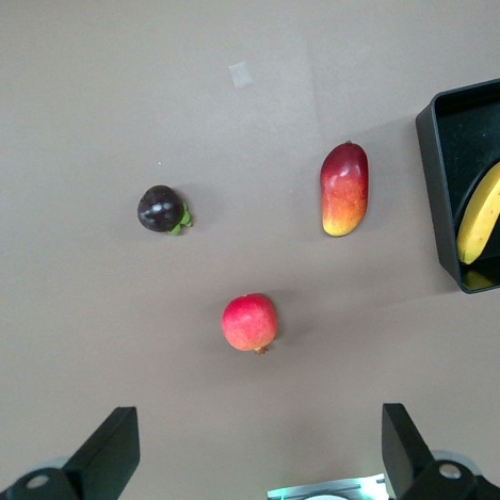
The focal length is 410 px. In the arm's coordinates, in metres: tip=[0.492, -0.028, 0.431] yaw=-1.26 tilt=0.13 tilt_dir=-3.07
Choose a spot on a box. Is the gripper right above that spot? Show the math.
Box: at (430, 158)
Going straight down, the gripper lands at: (291, 237)
Error right in the image ≈ 0.177 m
Error up in the image ≈ 0.107 m
Image right, in the arm's axes = (cos(yaw), sin(yaw)) = (cos(-1.26), sin(-1.26)) = (0.306, -0.952)
Image up, in the arm's axes = (-sin(yaw), cos(yaw)) = (0.952, 0.306)
Move = error right × image right + error up × image up = 0.177 × (0.306, -0.952) + 0.107 × (0.952, 0.306) = (0.156, -0.136) m
Goal = tip + move = (0.492, -0.028) + (0.156, -0.136) = (0.648, -0.164) m
Length of the move = √(0.156² + (-0.136)²) = 0.207 m
Lined up (within 0.02 m)? 0.207 ≥ 0.02, so no
